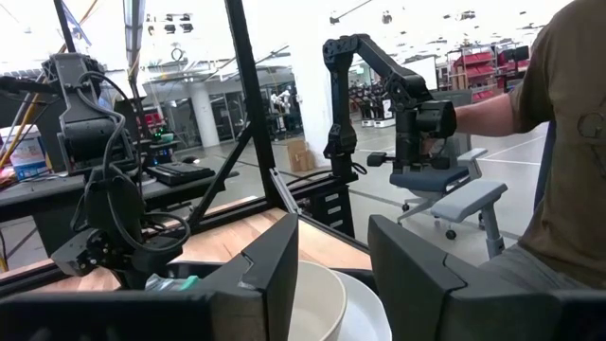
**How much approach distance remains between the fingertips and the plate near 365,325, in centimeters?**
17.1 centimeters ahead.

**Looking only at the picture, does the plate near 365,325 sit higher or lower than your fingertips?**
The plate near 365,325 is lower in the picture.

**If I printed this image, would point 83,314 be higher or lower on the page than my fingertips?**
In the image, point 83,314 appears lower than the fingertips.

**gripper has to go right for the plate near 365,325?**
yes

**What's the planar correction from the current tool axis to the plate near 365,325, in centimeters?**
Go 5.7 centimeters right and 22.6 centimeters down.

